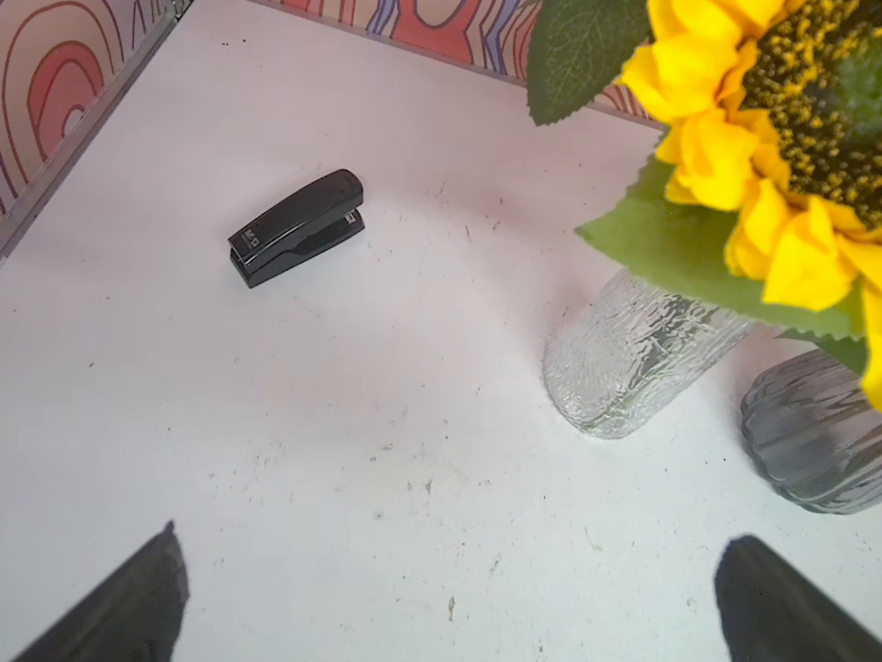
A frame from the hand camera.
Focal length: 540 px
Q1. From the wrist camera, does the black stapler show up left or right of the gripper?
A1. The black stapler lies to the gripper's left.

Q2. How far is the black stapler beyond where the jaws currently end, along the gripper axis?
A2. The black stapler lies ahead of the gripper tips, along the gripper axis, by 29 centimetres.

